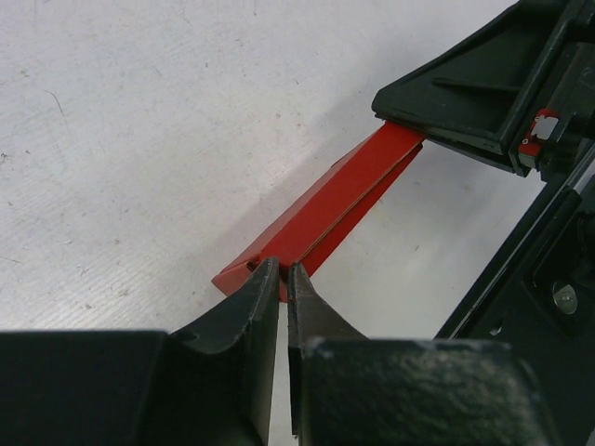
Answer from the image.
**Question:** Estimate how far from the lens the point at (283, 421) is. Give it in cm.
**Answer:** I'd estimate 22.1 centimeters.

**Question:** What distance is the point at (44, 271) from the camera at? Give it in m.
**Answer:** Somewhere near 0.198 meters.

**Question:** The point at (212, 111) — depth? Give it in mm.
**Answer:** Estimated at 259 millimeters.

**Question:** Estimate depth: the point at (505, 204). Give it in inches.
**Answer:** 13.1 inches, roughly.

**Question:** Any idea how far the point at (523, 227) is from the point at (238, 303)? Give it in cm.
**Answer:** It comes to 32.9 centimeters.

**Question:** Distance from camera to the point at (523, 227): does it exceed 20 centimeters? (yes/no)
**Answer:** Yes

